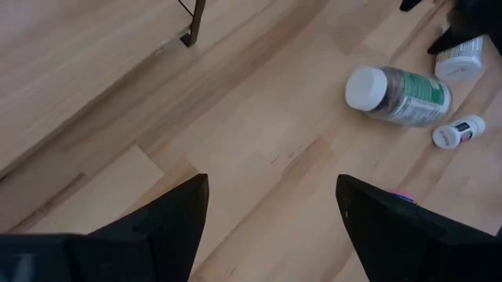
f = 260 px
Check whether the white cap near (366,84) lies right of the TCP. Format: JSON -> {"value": true}
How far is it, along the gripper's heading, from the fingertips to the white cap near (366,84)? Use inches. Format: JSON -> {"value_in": 7.9}
